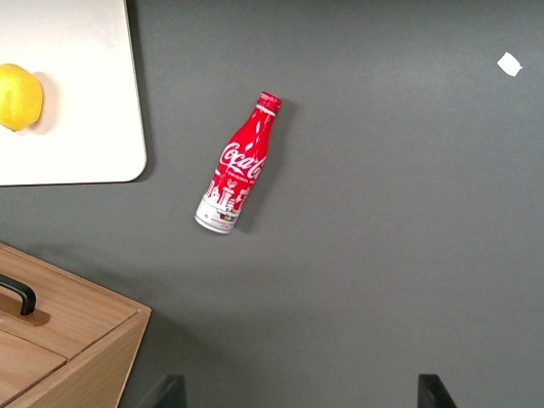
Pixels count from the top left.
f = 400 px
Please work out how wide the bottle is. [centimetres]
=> 5.0
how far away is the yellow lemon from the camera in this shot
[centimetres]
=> 49.3
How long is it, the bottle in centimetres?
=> 18.6
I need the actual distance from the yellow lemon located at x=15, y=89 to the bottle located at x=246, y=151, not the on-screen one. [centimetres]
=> 30.4
